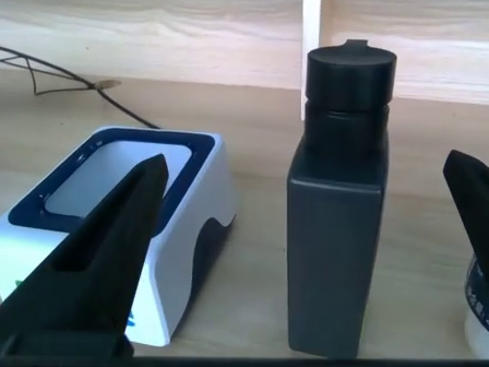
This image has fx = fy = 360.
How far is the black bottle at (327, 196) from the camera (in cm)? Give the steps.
Actual size ≈ 3.2 cm
Endpoints: (287, 191), (382, 204)
Apparent size = √((382 − 287)² + (204 − 191)²) = 96 px
Depth = focal length × actual size ÷ apparent size = 360 × 3.2 ÷ 96 = 12.0 cm
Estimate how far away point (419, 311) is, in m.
0.178
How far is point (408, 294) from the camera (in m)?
0.187
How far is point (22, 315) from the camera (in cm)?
6.5
